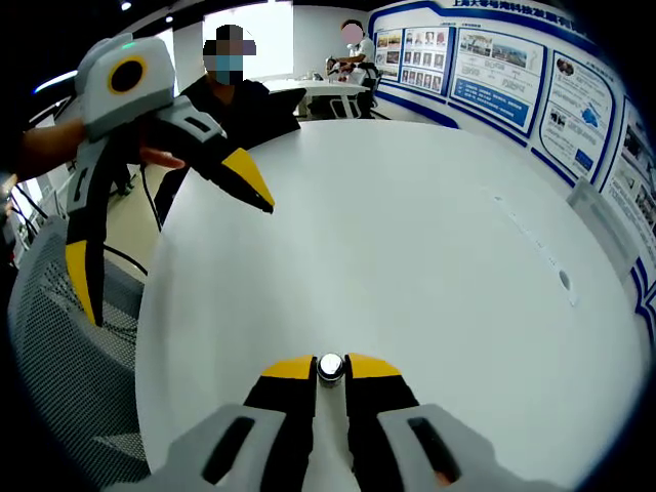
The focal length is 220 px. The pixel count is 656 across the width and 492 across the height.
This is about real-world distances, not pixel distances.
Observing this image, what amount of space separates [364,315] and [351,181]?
217mm

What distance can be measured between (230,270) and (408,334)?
183 mm

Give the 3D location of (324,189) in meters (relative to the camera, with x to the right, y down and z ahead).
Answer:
(-0.011, -0.094, 0.306)

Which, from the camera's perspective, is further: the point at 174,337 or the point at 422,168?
the point at 422,168

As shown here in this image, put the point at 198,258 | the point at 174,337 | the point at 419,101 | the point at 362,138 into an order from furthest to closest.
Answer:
the point at 419,101 > the point at 362,138 > the point at 198,258 > the point at 174,337

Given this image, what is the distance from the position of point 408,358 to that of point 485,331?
8.9 cm

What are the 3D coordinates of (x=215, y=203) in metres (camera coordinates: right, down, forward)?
(-0.174, -0.076, 0.286)

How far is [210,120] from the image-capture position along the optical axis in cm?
12.0

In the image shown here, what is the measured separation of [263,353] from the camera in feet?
0.507

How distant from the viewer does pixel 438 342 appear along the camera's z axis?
0.161 metres

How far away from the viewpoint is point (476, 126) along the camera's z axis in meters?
1.669

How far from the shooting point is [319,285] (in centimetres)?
19.9

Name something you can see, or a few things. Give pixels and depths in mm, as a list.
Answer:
- metal pin (330,367): 100 mm

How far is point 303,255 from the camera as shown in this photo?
0.223m

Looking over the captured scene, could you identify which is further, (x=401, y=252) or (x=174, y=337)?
(x=401, y=252)

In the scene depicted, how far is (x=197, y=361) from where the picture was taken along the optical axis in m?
0.142

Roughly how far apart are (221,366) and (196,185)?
32.8 cm

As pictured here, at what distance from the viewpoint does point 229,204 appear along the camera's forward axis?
11.15 inches
